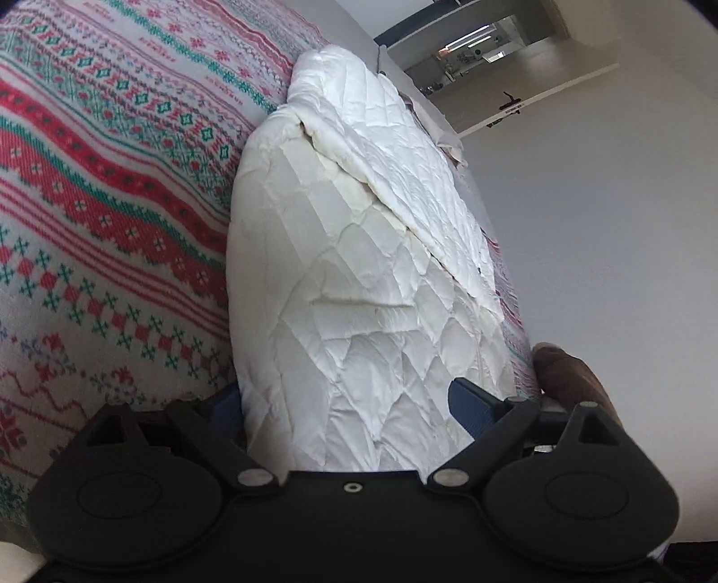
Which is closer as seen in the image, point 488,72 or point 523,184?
point 523,184

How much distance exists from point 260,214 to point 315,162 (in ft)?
0.29

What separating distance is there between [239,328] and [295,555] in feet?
0.36

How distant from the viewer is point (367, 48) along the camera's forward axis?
2.746 feet

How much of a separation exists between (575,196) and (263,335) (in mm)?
1983

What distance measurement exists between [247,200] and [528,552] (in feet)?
0.60

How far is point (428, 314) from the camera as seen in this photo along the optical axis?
282 millimetres

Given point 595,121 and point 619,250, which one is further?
point 595,121

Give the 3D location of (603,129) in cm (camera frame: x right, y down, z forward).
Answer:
(158.0, -108.7, 141.8)

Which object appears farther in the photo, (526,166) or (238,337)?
(526,166)

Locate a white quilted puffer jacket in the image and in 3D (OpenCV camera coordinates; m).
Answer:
(359,251), at (0.005, -0.036, 0.232)

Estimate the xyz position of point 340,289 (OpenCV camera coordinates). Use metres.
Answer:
(-0.007, -0.008, 0.195)

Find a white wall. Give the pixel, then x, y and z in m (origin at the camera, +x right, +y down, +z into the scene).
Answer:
(606, 224), at (1.346, -0.416, 1.345)

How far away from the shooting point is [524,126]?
1.83m

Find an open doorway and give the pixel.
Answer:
(484, 54)

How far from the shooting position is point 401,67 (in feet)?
10.57

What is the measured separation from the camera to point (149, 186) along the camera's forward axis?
0.432ft

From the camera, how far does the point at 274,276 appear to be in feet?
0.53

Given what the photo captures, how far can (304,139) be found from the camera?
0.23 metres

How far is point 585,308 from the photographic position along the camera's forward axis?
1.34m
